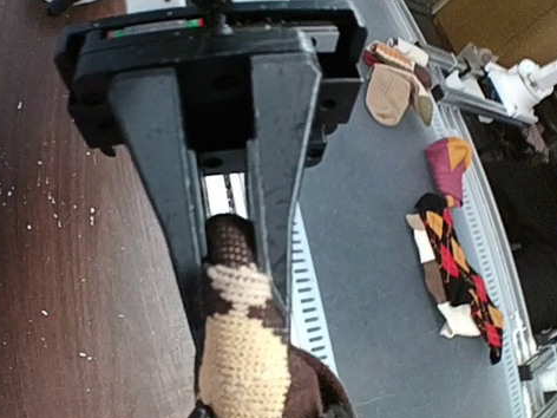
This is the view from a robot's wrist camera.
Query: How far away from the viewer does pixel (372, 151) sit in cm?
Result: 56.9 centimeters
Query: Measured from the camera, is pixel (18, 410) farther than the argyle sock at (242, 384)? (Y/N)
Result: Y
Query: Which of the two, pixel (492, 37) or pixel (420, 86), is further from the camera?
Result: Pixel (492, 37)
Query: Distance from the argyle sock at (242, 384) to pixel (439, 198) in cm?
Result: 56.2 centimeters
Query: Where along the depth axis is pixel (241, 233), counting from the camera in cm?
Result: 10.0 centimeters
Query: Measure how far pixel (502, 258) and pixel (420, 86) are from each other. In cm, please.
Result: 33.8 centimeters
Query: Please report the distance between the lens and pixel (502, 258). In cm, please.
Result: 64.3 centimeters
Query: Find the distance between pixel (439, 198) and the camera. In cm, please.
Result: 58.0 centimeters
